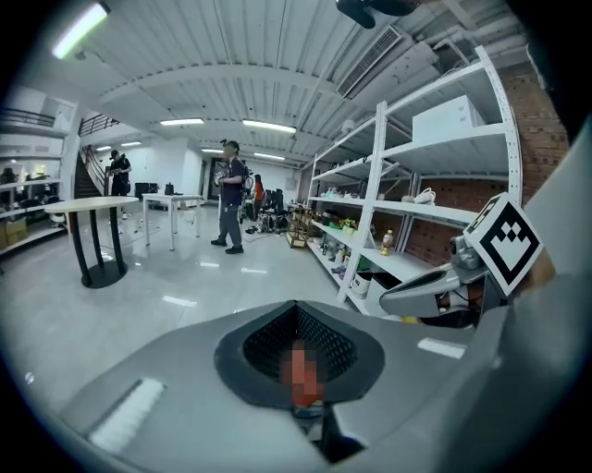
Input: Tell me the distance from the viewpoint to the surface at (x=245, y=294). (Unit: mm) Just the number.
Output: 1184
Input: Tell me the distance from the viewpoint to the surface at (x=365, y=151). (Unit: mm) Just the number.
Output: 1829
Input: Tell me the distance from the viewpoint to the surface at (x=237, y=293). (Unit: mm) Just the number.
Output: 1173
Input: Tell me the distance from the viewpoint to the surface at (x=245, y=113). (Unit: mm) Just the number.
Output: 2648
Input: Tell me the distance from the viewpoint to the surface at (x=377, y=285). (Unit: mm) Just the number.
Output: 862
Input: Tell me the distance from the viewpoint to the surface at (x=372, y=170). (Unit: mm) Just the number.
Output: 1063
